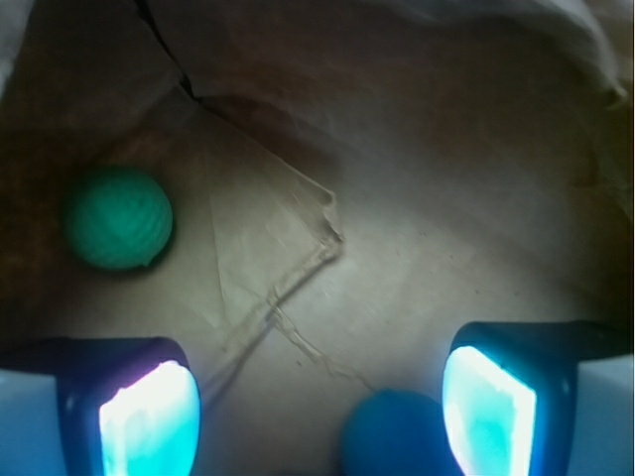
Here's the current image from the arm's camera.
| lens-to-green ball distance | 11.3 cm |
| depth to point (352, 228) | 14.0 cm |
| camera depth of point (521, 241) | 12.8 cm |
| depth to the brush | no brush visible |
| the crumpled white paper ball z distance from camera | not in the image |
